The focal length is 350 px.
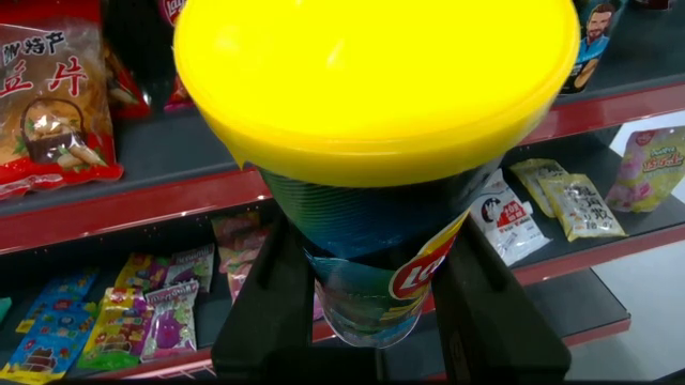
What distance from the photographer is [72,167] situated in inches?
15.01

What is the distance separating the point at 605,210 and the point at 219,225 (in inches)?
36.05

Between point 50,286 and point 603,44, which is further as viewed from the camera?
point 50,286

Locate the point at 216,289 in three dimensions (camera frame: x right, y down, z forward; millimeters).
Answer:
(-272, 196, 748)

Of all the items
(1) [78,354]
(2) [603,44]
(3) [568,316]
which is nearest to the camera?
(2) [603,44]

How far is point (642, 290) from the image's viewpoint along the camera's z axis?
1.253 metres

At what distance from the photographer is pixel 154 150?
42.4cm

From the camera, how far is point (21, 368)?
0.678m

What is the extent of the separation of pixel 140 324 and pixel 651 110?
91.9 centimetres

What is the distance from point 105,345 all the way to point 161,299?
0.414 ft

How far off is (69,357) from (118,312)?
0.371 ft

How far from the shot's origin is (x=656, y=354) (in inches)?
44.13

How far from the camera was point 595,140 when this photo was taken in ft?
3.159

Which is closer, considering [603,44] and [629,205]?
[603,44]

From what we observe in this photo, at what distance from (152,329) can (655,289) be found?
1.616 meters

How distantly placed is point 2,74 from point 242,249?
1.635ft

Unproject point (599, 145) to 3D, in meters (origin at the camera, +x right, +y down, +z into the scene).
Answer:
(0.707, -0.146, 0.950)

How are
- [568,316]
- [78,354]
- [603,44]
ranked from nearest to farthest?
1. [603,44]
2. [78,354]
3. [568,316]

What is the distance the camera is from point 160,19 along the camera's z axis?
50.5 cm

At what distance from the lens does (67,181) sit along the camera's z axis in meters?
0.385

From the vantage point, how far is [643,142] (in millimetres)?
739

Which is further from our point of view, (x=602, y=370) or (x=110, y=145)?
(x=602, y=370)

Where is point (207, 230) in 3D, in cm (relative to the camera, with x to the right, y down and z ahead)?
(-33.0, 7.7, 84.4)
